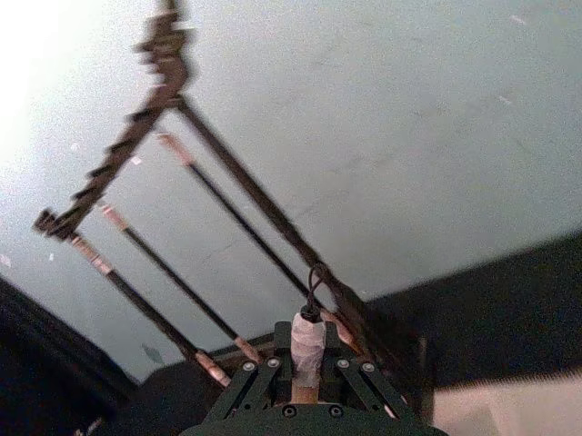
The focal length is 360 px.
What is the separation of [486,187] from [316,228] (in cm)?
20.3

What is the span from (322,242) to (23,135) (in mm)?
509

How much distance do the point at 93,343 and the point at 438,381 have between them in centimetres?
95.1

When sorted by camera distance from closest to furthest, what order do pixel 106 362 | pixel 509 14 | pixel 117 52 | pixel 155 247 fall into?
pixel 509 14, pixel 117 52, pixel 155 247, pixel 106 362

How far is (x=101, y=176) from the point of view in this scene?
1.018ft

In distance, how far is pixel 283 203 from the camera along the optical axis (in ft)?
1.536

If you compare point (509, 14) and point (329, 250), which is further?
point (329, 250)

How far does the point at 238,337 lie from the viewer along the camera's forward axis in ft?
1.196

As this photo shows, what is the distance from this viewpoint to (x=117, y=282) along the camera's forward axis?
388mm

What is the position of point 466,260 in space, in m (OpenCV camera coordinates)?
(0.208, 0.049, 0.419)

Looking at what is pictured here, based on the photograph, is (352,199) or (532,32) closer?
(532,32)

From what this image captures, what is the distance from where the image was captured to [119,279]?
0.389 m

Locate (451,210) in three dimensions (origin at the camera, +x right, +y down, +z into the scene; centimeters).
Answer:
(17.8, -0.9, 39.1)

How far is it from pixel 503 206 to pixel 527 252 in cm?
5.7

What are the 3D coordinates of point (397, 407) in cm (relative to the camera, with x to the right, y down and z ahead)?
(3.5, 6.1, 11.4)

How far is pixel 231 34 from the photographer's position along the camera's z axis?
0.364 metres

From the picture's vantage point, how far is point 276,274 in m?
0.552

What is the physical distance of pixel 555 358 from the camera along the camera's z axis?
0.900 ft

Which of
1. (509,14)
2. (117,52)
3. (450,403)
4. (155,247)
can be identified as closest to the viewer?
(509,14)

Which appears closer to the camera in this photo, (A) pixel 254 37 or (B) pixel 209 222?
(A) pixel 254 37

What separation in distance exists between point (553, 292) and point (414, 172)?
168mm

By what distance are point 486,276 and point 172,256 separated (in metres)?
0.478

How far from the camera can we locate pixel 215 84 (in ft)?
1.322
